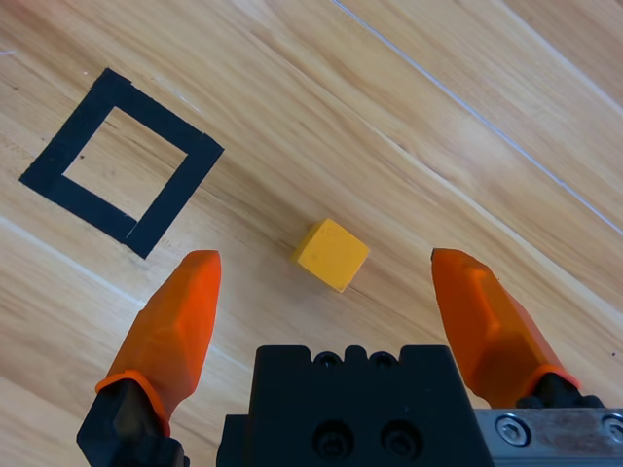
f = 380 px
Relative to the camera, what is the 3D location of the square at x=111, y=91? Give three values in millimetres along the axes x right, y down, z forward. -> (-147, -110, 278)
